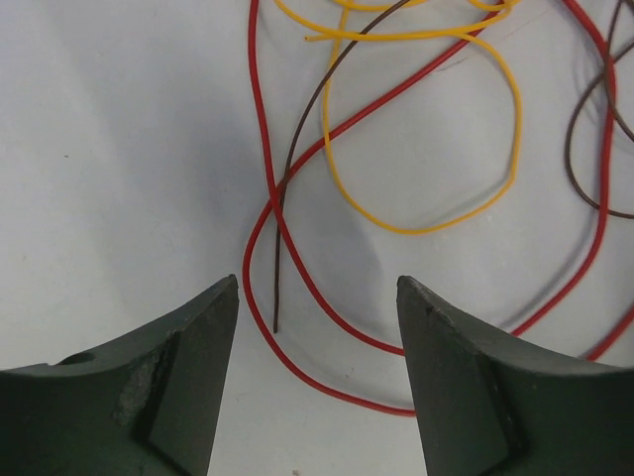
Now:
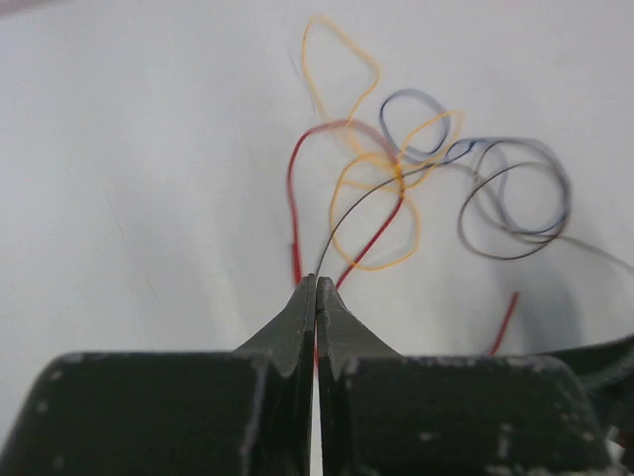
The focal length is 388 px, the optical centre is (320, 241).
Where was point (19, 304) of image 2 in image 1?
out of view
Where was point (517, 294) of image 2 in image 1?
out of view
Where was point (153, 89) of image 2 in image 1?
out of view
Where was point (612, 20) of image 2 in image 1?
out of view
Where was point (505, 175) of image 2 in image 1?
out of view
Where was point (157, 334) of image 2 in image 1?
out of view
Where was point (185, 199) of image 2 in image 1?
out of view
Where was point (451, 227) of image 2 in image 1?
[540, 163]
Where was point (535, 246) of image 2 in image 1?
out of view
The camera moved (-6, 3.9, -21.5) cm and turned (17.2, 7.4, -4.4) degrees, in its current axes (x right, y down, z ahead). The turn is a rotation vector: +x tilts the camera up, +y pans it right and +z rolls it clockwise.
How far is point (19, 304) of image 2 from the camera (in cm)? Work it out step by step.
In image 1: out of view, so can't triangulate
Depth: about 35.5 cm
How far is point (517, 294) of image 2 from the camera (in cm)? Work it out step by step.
In image 1: out of view, so can't triangulate
Depth: about 38.5 cm
